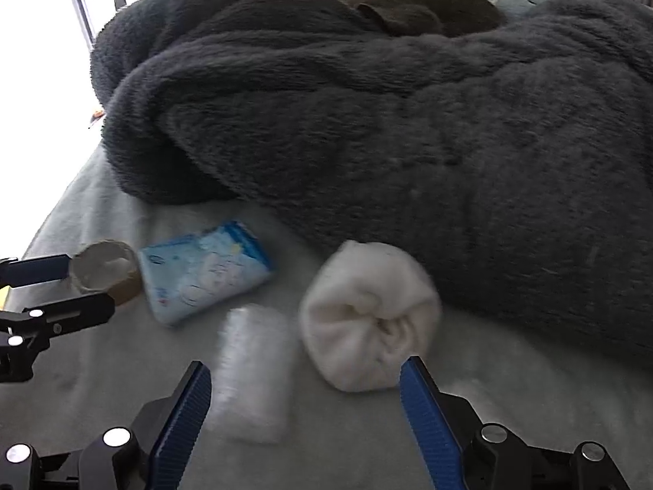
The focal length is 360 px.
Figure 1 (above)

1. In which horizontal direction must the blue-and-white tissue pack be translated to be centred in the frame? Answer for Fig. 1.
right
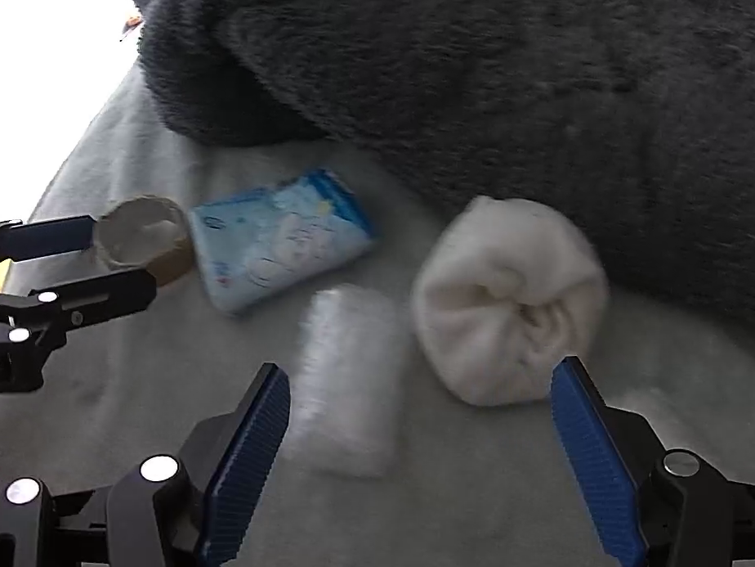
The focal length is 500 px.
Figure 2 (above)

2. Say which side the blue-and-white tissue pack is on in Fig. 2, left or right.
left
